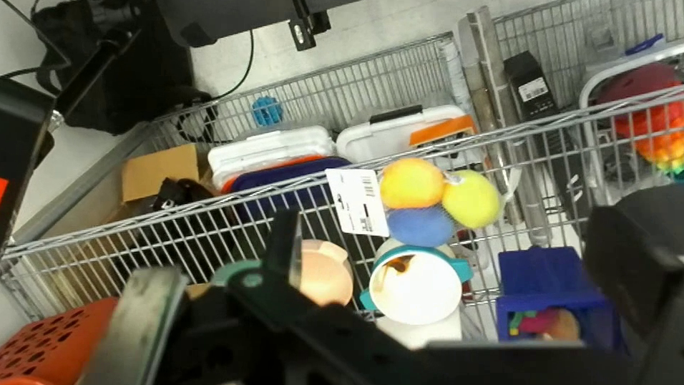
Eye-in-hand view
Operator: Now find how far the spot at pixel (x=549, y=179) is from the spot at pixel (x=363, y=335). I need it in centimeters. Just the number.
Robot: 126.3
Operator: Do you think the spot at pixel (x=378, y=350) or the spot at pixel (x=477, y=15) is closer to the camera?
Robot: spot at pixel (x=378, y=350)
Operator: camera to the spot at pixel (x=549, y=179) distance pls
I need it in centimeters. Just the number.
Robot: 125.3
Operator: Check the photo: how much farther is the spot at pixel (x=99, y=285) than the spot at pixel (x=180, y=289)? I need it in centimeters. Just the number.
Robot: 86.2
Operator: the depth at the spot at pixel (x=56, y=76)? I need it in centimeters. Just the number.
Robot: 105.2
Operator: What's the distance to the spot at pixel (x=363, y=335) from the camera position? I need it in centimeters. Just the number.
Robot: 9.2
Operator: What's the straight distance from the spot at pixel (x=99, y=285) over to the spot at pixel (x=378, y=350)? I need it in centimeters. Just the number.
Robot: 100.2
Operator: how far is the spot at pixel (x=477, y=15) from the spot at pixel (x=180, y=289) in real life
I need it in centimeters. Just the number.
Robot: 111.1
